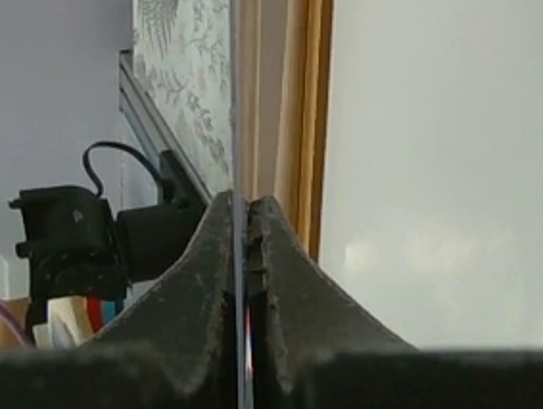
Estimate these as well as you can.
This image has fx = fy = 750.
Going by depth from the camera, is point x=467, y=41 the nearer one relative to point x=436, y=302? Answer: yes
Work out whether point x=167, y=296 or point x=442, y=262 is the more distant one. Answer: Point x=442, y=262, it's more distant.
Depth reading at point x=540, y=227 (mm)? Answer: I'd say 266 millimetres.
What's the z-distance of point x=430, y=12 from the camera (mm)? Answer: Estimated at 303 millimetres.
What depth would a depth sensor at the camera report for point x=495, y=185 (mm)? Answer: Its depth is about 284 millimetres.
